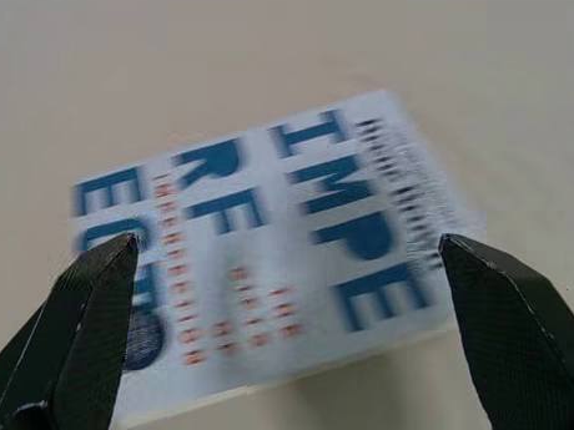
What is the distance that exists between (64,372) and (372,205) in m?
0.22

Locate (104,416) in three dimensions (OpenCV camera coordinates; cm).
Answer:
(-3.0, 3.3, 8.3)

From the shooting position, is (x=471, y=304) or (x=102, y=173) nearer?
(x=471, y=304)

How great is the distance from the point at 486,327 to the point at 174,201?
0.21 m

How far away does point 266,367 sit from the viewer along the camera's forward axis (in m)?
0.25

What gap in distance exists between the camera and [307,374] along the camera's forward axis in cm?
25.1

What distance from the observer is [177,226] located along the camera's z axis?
27.6 cm

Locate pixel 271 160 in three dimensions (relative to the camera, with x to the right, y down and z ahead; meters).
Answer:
(-0.009, -0.032, 0.288)

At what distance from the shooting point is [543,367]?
78 millimetres

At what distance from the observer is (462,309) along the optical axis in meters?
0.11

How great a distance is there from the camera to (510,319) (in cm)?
8.8

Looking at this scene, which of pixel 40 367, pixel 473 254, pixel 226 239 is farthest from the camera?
pixel 226 239

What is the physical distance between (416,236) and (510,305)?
183mm

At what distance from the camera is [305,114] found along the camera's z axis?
0.30 metres

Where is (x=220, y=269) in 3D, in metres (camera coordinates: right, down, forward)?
(-0.035, 0.028, 0.267)

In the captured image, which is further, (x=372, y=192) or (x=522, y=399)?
(x=372, y=192)

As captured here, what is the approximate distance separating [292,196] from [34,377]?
216 millimetres

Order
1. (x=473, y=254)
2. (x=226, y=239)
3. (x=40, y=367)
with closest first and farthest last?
(x=40, y=367) < (x=473, y=254) < (x=226, y=239)

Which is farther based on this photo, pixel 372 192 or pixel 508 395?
pixel 372 192

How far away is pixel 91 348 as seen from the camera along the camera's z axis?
0.08 m

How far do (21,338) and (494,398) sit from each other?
7.9cm

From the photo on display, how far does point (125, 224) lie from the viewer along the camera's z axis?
0.916 ft
